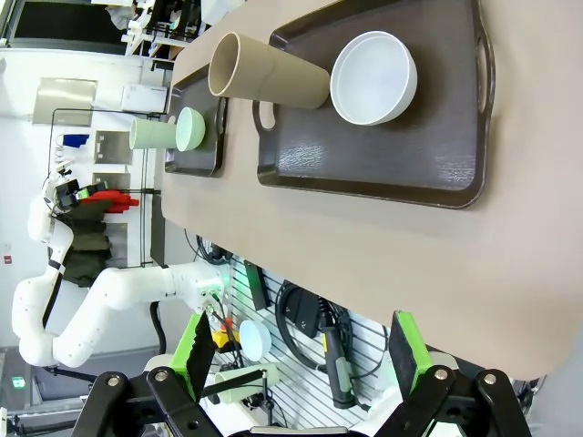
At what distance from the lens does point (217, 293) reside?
3.380 feet

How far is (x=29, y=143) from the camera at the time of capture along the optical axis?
3.117 metres

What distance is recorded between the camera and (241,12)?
2.197 feet

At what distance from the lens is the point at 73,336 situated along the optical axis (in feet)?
2.570

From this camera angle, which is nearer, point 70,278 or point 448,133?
point 448,133

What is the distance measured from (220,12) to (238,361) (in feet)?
8.243

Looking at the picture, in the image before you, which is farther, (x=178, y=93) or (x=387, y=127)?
(x=178, y=93)

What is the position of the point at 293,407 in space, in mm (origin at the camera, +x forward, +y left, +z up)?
(794, -5, -486)

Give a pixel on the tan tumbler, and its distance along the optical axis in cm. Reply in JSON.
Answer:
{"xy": [268, 77], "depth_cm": 38.4}

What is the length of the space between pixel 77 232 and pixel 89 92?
180.0 centimetres

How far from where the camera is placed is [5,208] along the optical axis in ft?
9.996

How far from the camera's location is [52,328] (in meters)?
3.547

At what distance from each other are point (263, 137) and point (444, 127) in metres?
0.329

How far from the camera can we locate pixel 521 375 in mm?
260

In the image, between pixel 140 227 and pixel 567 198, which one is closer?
pixel 567 198

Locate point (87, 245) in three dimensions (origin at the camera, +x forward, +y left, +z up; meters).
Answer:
(3.473, 2.465, -0.239)

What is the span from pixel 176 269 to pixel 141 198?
11.685ft

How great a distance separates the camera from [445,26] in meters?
0.307
